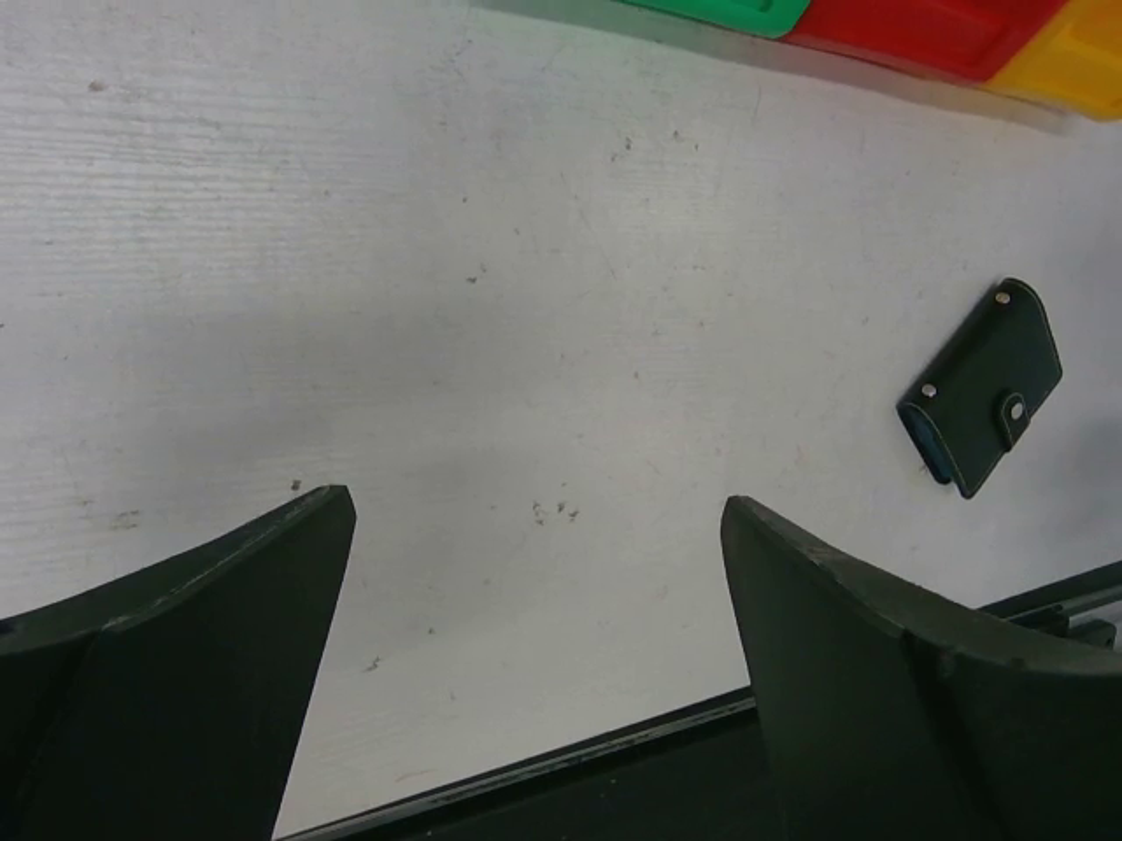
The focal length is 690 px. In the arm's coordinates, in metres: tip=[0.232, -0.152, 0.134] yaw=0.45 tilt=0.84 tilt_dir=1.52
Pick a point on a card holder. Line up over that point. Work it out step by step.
Card holder: at (968, 410)
Where the gripper would land: (395, 423)
Gap right in the image ≈ 0.310 m
Gap up in the image ≈ -0.013 m
Image right, in the arm's axes = (cos(yaw), sin(yaw)) = (cos(0.45), sin(0.45)) = (0.900, 0.435)
Image up, in the arm's axes = (-sin(yaw), cos(yaw)) = (-0.435, 0.900)
Move = gap right · image right + gap up · image up = 0.310 · (0.900, 0.435) + (-0.013) · (-0.435, 0.900) = (0.285, 0.123) m
New position = tip + move = (0.232, -0.152) + (0.285, 0.123) = (0.517, -0.029) m
Distance to move = √(0.285² + 0.123²) = 0.310 m
Lined up before moving (within 0.02 m)? 0.310 ≥ 0.02, so no
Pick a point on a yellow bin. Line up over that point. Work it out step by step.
Yellow bin: at (1070, 65)
Where the gripper would land: (395, 423)
Gap right in the image ≈ 0.308 m
Gap up in the image ≈ 0.154 m
Image right, in the arm's axes = (cos(yaw), sin(yaw)) = (cos(0.45), sin(0.45)) = (0.900, 0.435)
Image up, in the arm's axes = (-sin(yaw), cos(yaw)) = (-0.435, 0.900)
Move = gap right · image right + gap up · image up = 0.308 · (0.900, 0.435) + 0.154 · (-0.435, 0.900) = (0.210, 0.273) m
New position = tip + move = (0.232, -0.152) + (0.210, 0.273) = (0.442, 0.121) m
Distance to move = √(0.210² + 0.273²) = 0.344 m
Lined up before moving (within 0.02 m)? 0.344 ≥ 0.02, so no
